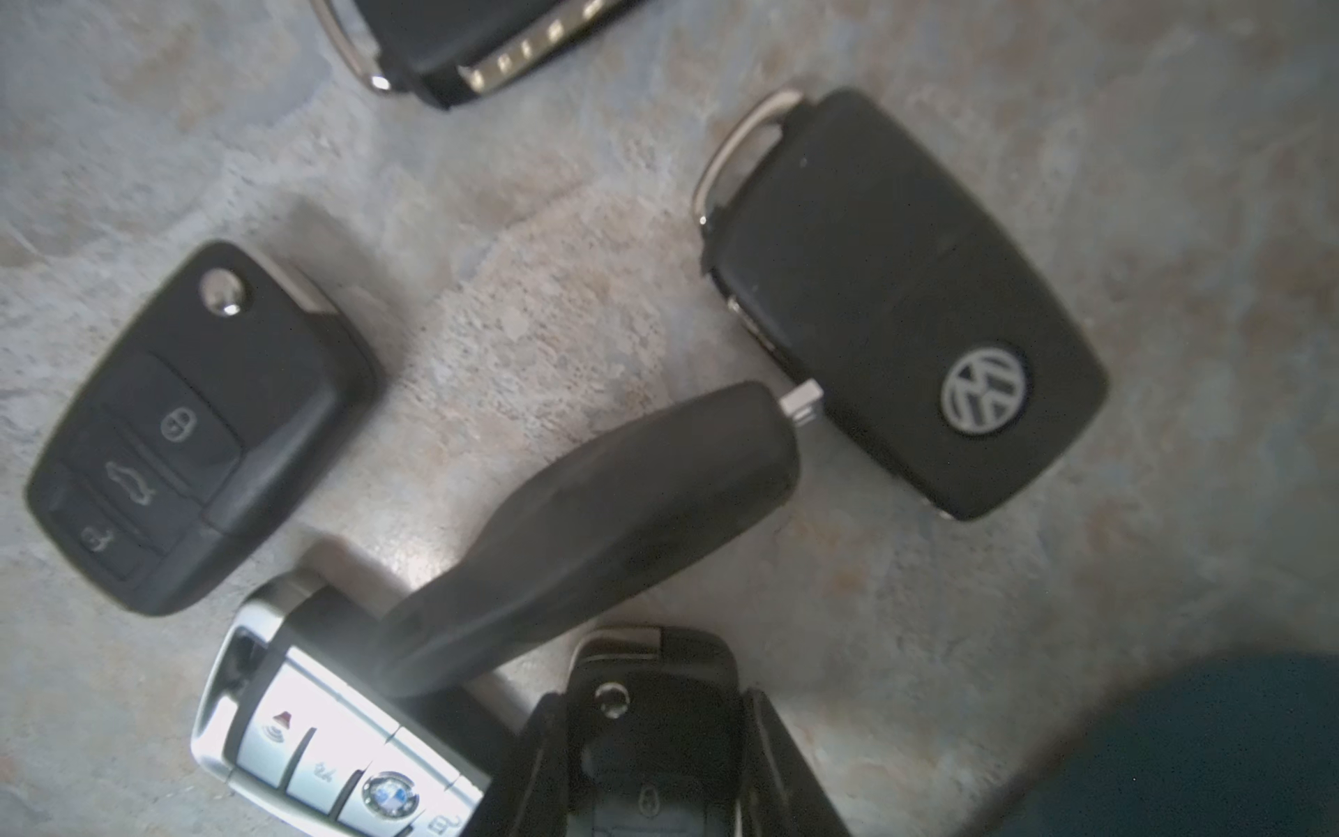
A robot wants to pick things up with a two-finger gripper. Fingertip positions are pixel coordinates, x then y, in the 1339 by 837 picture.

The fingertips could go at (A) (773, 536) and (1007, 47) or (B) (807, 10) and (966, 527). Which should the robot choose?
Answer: B

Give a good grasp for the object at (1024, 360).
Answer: [[868, 27], [884, 552]]

